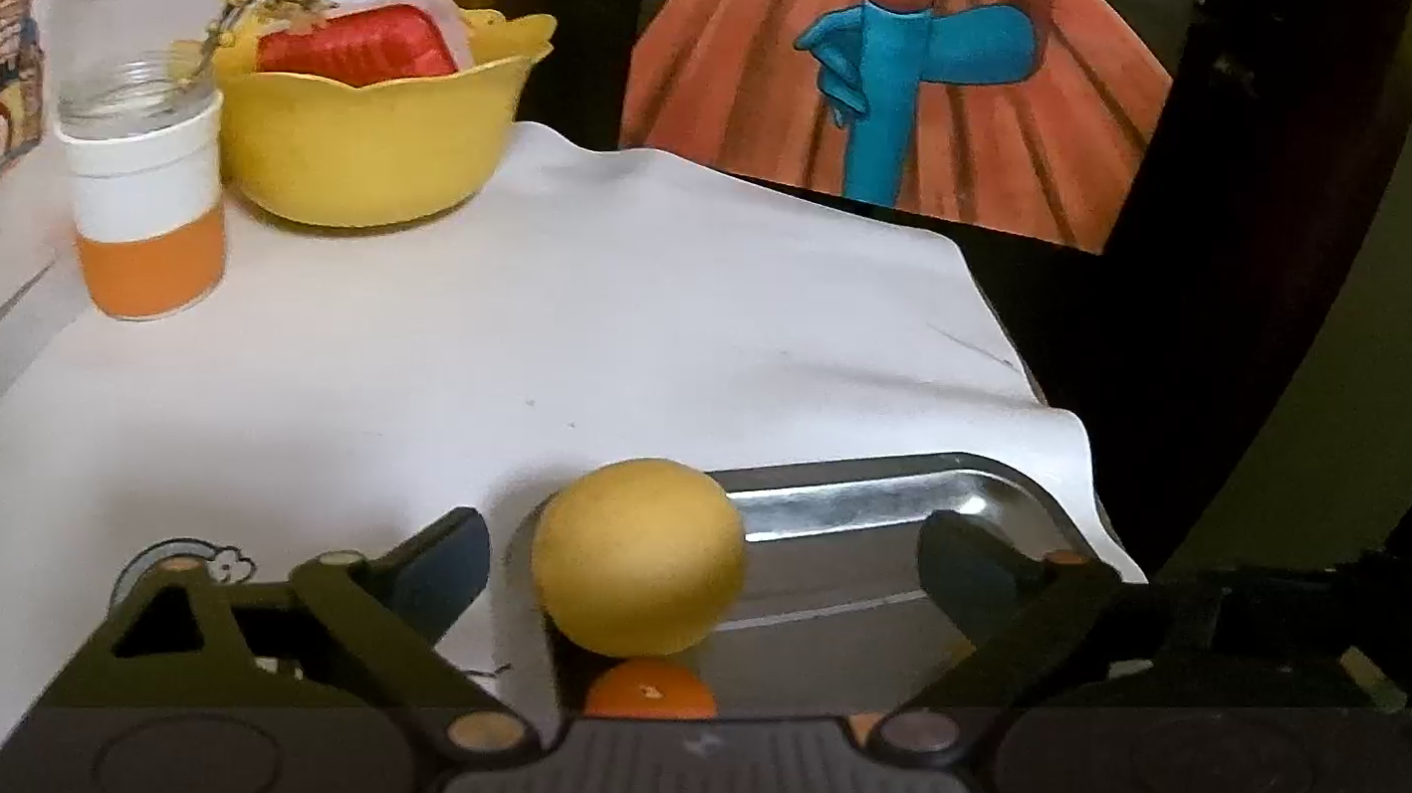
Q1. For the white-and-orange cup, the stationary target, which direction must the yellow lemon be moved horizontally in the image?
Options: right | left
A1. left

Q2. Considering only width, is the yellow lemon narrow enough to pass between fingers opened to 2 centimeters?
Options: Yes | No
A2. No

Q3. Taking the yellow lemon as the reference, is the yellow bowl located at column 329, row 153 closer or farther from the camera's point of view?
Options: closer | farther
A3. farther

